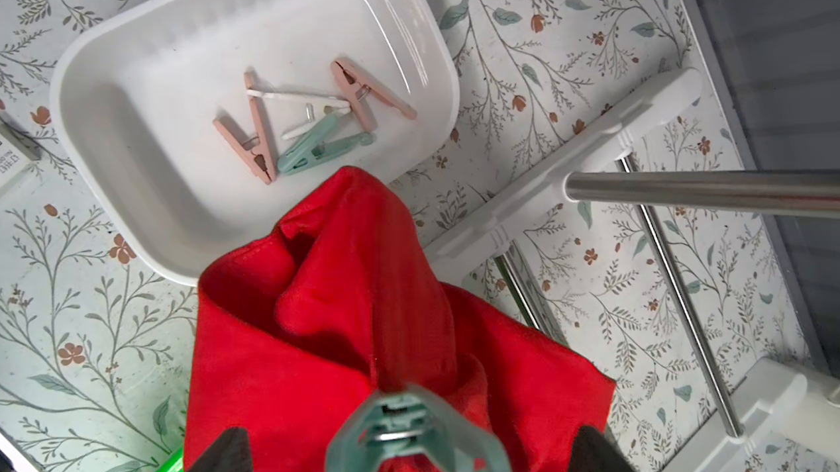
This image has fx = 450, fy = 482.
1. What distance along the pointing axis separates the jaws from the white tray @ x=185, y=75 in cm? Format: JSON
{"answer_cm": 26.5}
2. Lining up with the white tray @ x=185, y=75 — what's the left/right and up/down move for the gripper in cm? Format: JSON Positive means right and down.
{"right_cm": -16.1, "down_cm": -1.6}
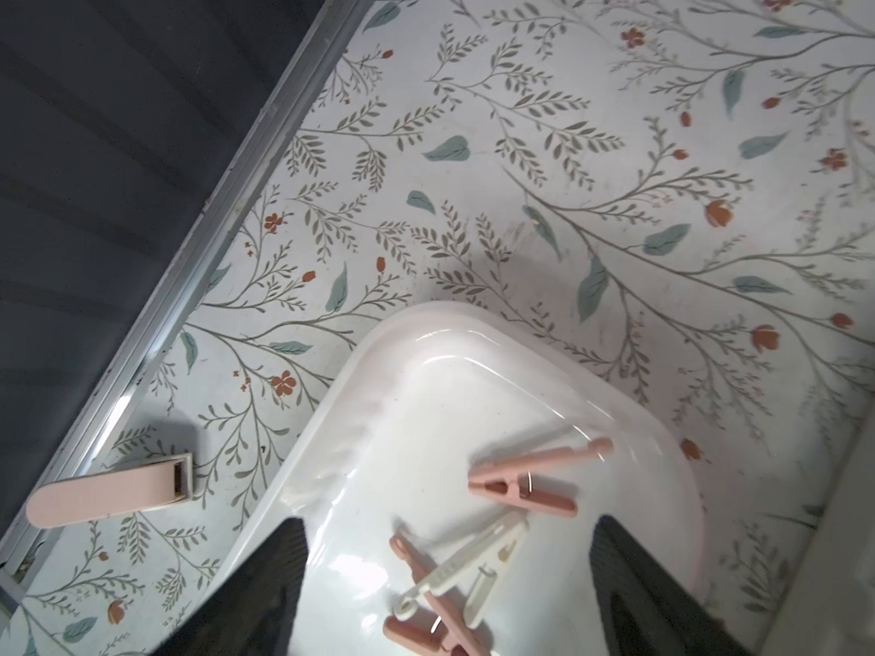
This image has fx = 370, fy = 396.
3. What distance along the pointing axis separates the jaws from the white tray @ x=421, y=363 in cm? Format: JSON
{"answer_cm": 12.5}
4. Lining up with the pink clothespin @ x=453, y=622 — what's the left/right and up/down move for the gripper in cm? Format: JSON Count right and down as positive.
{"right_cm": 0.3, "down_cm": 12.8}
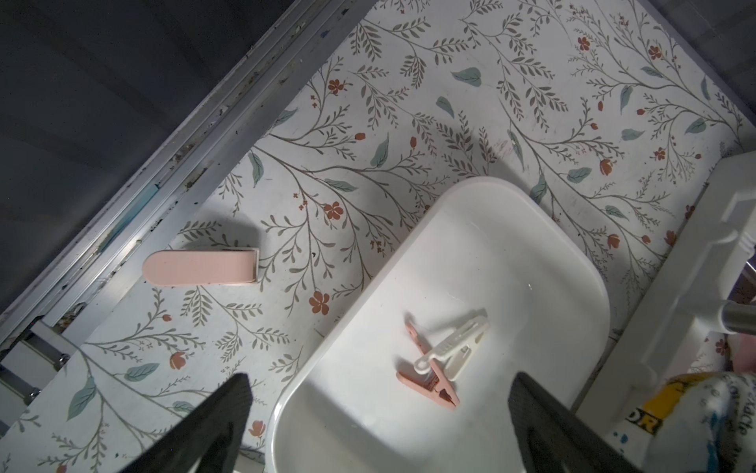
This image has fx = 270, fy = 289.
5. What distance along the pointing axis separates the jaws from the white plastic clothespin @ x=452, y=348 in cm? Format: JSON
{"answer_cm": 9.4}
